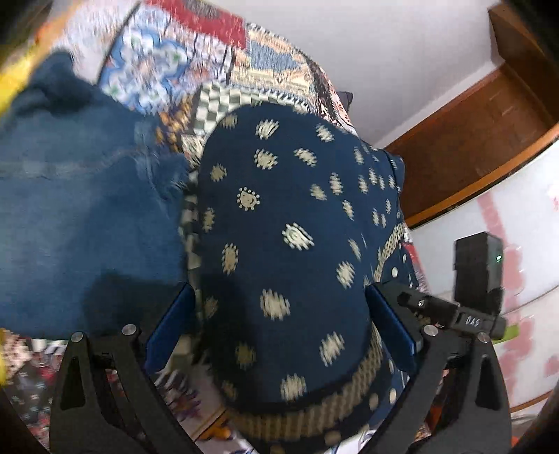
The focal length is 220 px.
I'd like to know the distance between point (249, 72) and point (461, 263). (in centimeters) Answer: Around 41.6 cm, point to point.
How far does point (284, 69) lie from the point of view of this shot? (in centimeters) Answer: About 32.1 cm.
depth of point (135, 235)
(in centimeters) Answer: 11.7 cm from the camera.
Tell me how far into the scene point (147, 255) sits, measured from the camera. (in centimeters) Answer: That's 11.7 cm.
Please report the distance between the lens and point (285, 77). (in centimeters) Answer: 31.0 cm or so.
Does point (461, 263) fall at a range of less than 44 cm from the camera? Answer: Yep.
